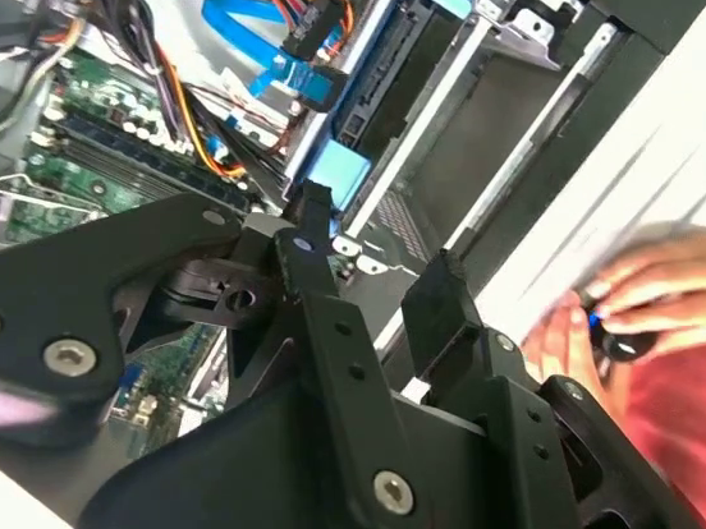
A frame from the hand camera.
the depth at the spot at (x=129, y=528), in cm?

5.2 centimeters.

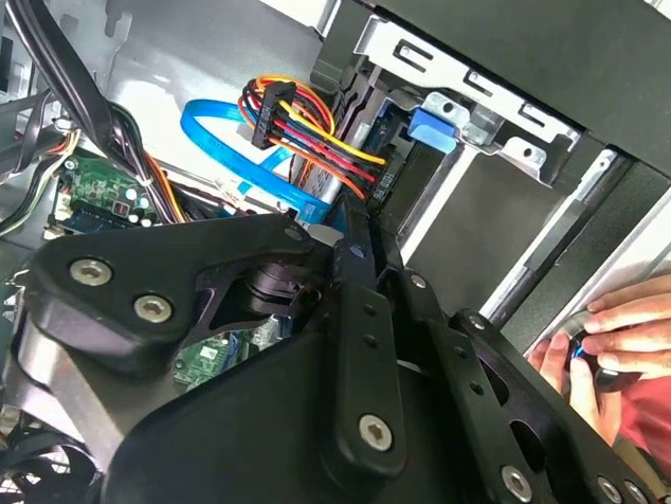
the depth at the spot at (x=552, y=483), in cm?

8.3 centimeters.

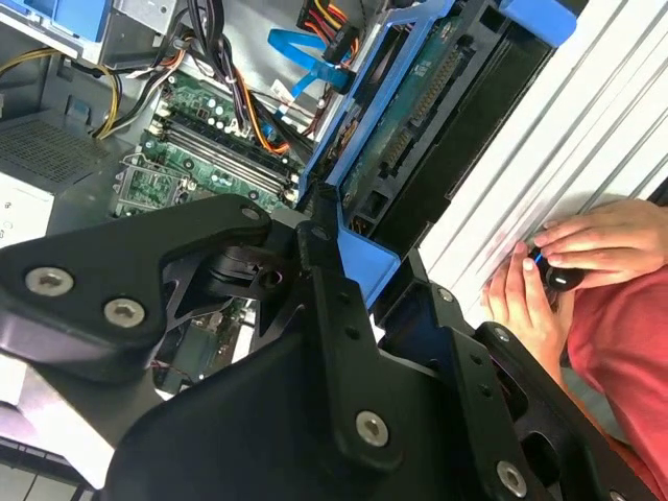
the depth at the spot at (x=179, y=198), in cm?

45.1 centimeters.

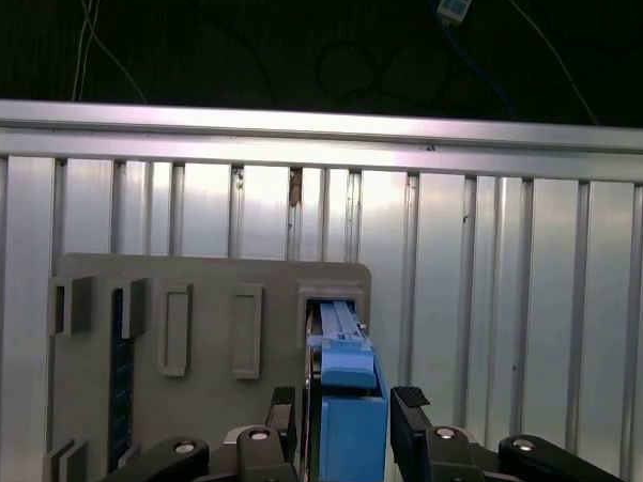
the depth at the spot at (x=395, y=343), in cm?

29.1 centimeters.

